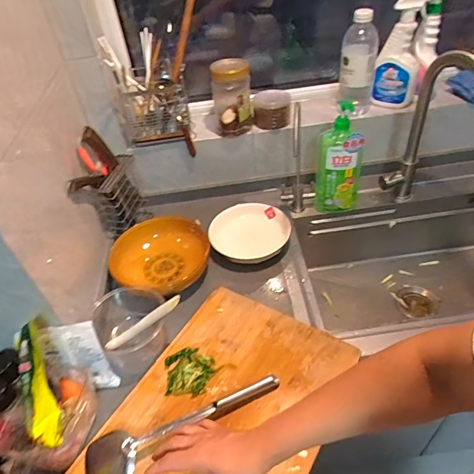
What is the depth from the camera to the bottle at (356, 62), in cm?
97.1
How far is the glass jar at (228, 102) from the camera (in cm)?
99.1
